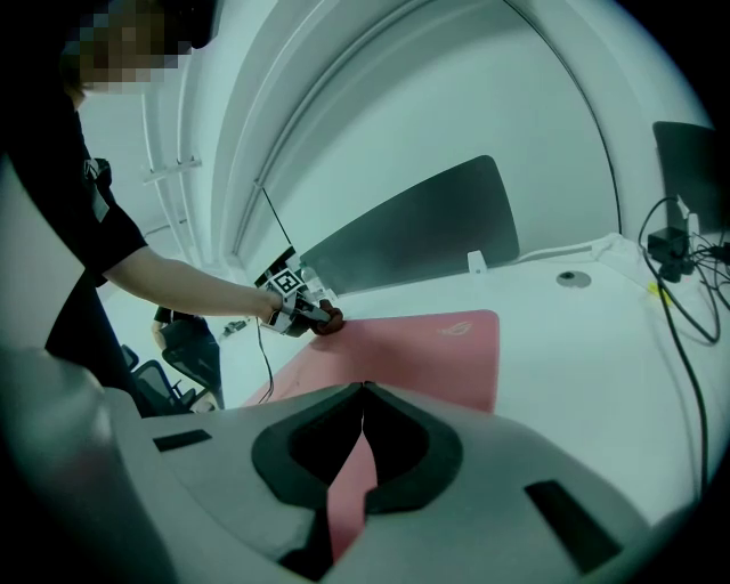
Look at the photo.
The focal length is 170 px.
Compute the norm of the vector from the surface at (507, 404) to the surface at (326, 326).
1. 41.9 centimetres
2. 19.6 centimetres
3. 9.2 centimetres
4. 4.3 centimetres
1
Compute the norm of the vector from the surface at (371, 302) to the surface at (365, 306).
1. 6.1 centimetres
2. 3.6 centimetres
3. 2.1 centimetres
3
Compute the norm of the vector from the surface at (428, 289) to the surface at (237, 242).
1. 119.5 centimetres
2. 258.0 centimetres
2
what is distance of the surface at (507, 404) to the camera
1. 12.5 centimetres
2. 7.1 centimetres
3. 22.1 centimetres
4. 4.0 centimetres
1
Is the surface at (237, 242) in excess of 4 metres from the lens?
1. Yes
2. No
2
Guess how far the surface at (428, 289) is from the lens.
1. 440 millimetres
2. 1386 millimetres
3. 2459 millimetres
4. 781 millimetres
1
